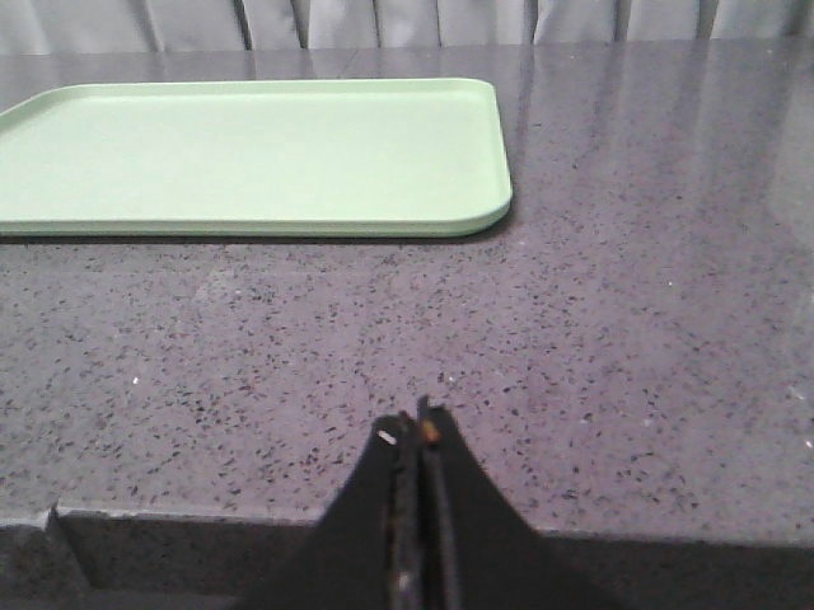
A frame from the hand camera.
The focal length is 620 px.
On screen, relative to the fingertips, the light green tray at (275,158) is higher.
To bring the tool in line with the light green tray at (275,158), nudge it left.
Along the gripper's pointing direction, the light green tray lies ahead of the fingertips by 31.2 centimeters.
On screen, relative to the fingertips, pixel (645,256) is higher.
